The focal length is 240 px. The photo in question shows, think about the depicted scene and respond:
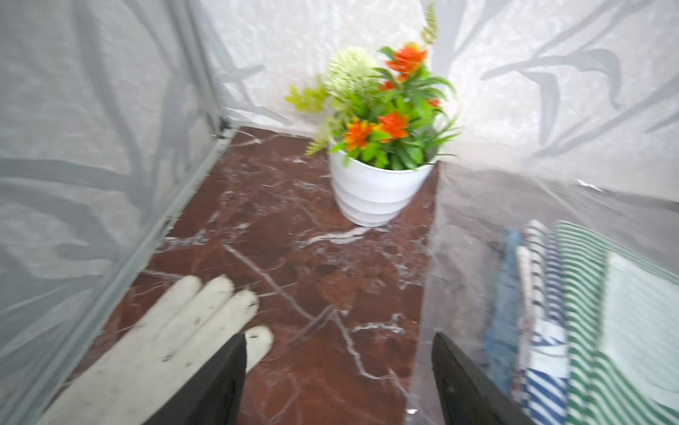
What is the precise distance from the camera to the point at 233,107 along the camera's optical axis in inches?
17.84

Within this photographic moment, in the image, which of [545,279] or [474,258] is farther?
[474,258]

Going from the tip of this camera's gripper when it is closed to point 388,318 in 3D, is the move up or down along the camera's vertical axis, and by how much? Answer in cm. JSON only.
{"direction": "down", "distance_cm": 5.9}

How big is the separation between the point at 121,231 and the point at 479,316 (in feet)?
1.533

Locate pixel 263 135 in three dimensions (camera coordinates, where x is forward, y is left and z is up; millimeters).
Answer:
(426, 133, 126)

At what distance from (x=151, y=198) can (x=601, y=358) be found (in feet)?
1.785

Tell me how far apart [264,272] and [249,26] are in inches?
13.26

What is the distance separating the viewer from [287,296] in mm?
263

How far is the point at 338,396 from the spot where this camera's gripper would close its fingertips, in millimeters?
161

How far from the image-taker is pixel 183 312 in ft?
0.785

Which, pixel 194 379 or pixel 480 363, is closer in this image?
pixel 194 379

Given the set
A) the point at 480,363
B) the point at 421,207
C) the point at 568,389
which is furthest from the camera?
the point at 421,207

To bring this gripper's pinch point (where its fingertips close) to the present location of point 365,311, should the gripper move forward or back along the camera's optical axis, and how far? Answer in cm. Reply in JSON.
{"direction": "forward", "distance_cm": 16.6}

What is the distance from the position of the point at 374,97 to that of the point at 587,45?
32.1 cm

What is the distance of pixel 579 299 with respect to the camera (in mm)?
225

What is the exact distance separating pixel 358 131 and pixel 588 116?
0.409 meters

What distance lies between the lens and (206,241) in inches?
11.60

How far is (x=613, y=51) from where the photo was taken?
314 mm

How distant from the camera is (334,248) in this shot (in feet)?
0.997

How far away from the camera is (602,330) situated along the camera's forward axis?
0.674 ft

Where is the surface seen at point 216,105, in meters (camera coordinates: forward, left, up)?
(0.438, 0.224, 0.182)

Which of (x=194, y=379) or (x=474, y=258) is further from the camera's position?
(x=474, y=258)

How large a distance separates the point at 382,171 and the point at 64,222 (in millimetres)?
346

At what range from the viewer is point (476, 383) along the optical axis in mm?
68

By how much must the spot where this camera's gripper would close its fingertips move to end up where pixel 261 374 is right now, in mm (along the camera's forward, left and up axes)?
(125, 71, -91)

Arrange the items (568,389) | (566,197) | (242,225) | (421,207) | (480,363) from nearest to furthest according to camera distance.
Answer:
(568,389), (480,363), (242,225), (421,207), (566,197)

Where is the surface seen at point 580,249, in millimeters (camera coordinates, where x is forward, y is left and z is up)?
(268, -273, -40)
